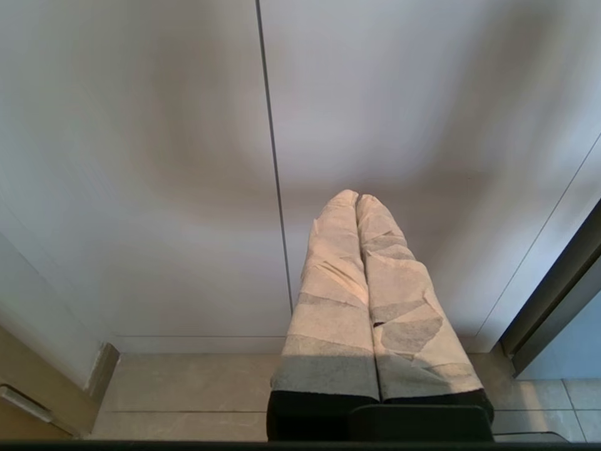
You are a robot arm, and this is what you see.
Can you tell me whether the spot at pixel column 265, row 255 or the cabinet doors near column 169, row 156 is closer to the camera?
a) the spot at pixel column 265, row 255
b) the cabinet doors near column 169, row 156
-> b
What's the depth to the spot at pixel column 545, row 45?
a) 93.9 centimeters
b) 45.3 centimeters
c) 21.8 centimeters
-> b
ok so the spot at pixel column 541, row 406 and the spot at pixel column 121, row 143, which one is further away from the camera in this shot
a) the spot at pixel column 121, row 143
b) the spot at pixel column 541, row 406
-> b
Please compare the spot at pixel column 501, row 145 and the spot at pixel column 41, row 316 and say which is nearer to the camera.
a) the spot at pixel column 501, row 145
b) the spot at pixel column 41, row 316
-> a
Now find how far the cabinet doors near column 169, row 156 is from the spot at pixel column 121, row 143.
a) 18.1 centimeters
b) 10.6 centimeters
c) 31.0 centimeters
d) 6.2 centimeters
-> d
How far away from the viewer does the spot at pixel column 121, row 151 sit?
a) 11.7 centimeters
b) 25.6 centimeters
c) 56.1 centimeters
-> c
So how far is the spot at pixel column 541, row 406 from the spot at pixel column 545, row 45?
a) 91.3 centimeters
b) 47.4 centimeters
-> a
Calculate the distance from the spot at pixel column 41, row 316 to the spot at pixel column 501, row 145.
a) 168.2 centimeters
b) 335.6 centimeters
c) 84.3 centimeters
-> c
